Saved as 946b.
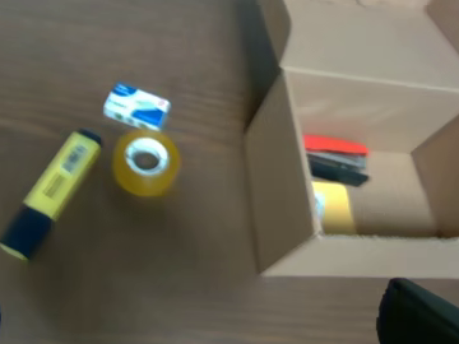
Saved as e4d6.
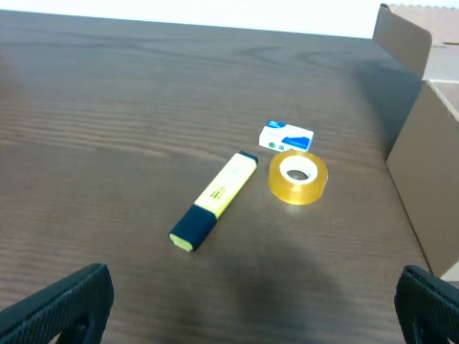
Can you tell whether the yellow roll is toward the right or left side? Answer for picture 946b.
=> Left
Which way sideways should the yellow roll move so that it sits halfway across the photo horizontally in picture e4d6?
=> Left
